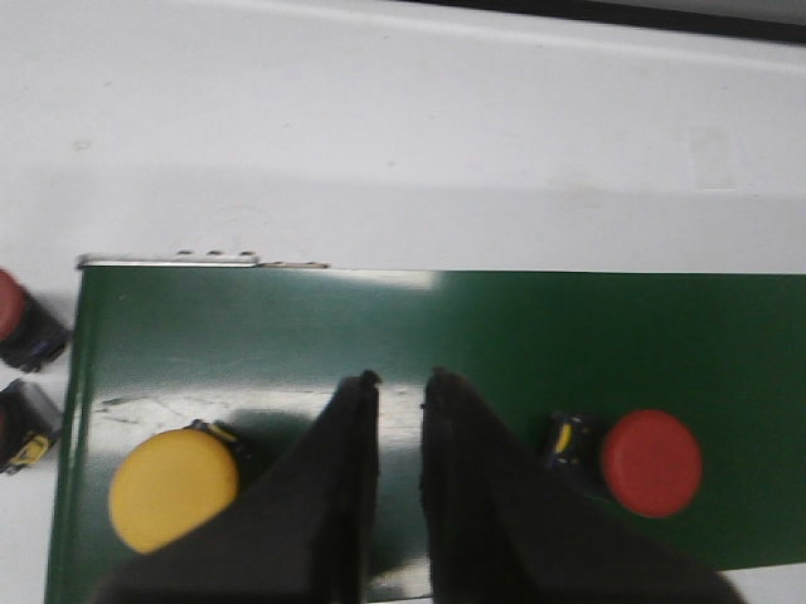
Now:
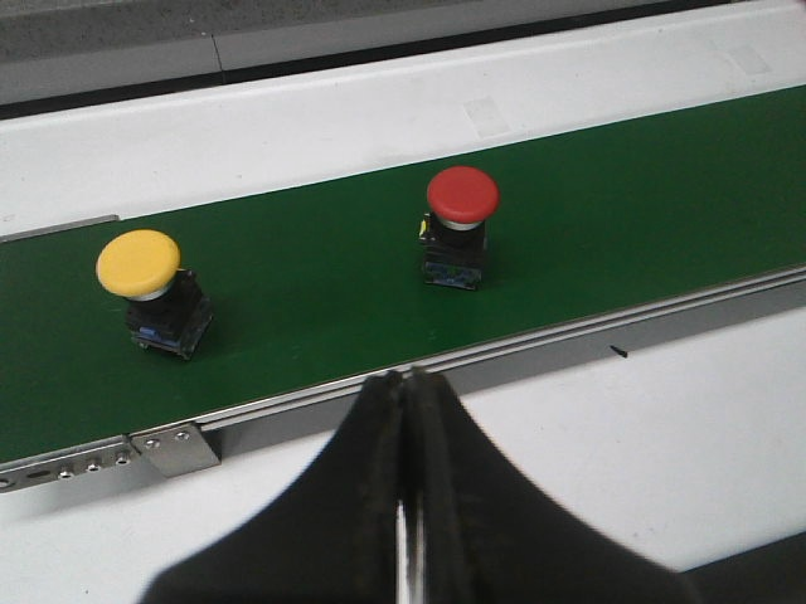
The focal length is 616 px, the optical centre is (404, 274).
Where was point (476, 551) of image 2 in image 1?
on the gripper
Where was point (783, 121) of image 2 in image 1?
out of view
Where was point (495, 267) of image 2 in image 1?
[719, 468]
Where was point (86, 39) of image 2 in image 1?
out of view
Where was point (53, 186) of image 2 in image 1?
[146, 110]
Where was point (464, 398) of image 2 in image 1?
hidden
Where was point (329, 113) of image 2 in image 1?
[518, 93]
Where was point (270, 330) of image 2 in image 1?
hidden
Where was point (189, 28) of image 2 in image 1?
out of view
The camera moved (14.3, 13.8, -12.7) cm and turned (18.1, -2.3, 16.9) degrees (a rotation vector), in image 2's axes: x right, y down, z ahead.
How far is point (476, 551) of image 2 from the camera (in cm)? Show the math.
Match in image 1: it moves with the camera, so can't triangulate
Depth ≈ 6.4 cm
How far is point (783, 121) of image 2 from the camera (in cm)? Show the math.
Match in image 1: out of view, so can't triangulate
Depth ≈ 46.5 cm
